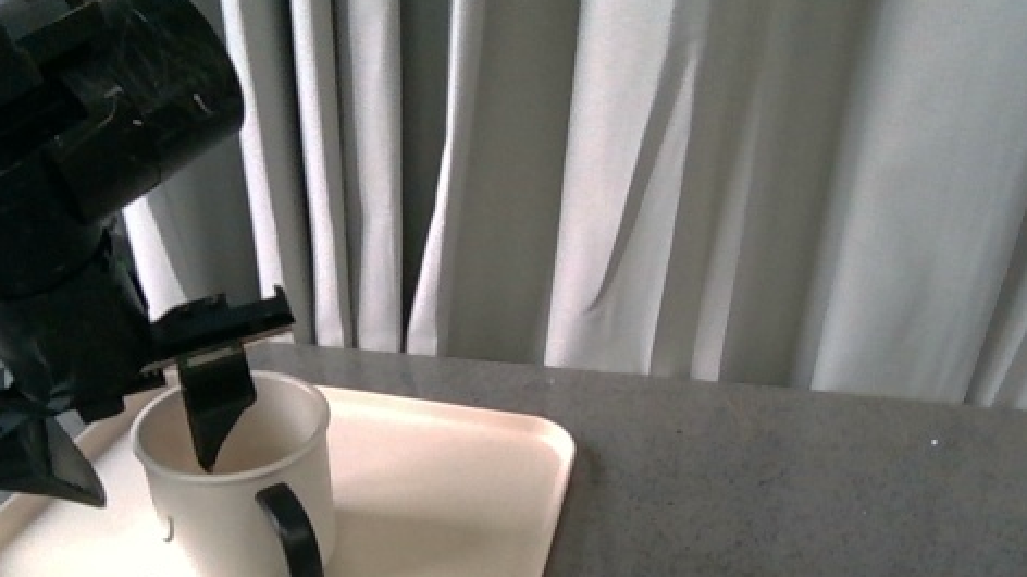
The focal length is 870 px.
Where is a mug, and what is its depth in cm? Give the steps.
Position in the image: (251, 521)
Endpoints: (151, 497), (331, 489)
Size in the image = √((331 - 151)² + (497 - 489)²) = 180 px
Physical size ≈ 8.3 cm
Depth = focal length · physical size / size in the image = 870 · 8.3 / 180 = 40.1 cm
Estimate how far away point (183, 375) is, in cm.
36.3
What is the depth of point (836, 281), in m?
0.57
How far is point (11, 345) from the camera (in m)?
0.30
